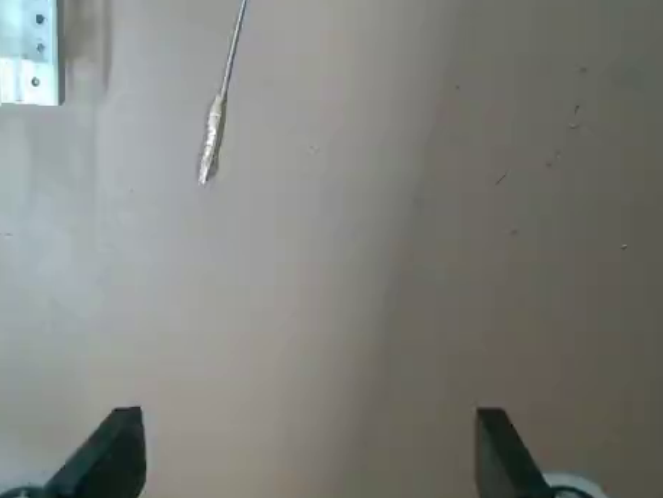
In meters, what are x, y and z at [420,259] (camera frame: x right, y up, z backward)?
(0.093, -0.011, -0.587)

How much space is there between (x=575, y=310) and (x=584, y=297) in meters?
0.02

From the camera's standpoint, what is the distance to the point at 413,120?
0.55m

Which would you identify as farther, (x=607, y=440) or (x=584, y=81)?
(x=607, y=440)

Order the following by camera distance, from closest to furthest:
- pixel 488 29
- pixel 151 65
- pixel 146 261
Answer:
pixel 488 29 < pixel 151 65 < pixel 146 261

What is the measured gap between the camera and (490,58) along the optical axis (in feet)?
1.75

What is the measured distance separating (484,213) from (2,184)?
1.681 feet

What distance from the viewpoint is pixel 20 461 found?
68.4 centimetres

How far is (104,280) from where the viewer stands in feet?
2.04

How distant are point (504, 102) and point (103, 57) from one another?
0.41 meters

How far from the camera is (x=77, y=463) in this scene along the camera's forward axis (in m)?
0.11

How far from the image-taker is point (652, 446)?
0.62 m

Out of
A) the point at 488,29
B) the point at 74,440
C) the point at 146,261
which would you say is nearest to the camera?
the point at 488,29

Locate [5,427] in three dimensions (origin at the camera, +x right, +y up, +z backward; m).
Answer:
(-0.383, -0.209, -0.675)

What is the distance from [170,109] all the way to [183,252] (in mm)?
151

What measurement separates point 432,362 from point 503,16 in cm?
36.3

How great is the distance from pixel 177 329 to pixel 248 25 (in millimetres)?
332

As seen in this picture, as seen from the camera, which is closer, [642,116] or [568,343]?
[642,116]

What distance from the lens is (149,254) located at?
610 mm

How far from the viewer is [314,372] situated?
0.63 meters

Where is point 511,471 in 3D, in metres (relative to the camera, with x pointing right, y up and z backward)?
(0.036, -0.044, -0.113)

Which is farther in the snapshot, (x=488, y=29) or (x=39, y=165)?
(x=39, y=165)

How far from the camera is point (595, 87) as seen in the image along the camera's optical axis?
531mm
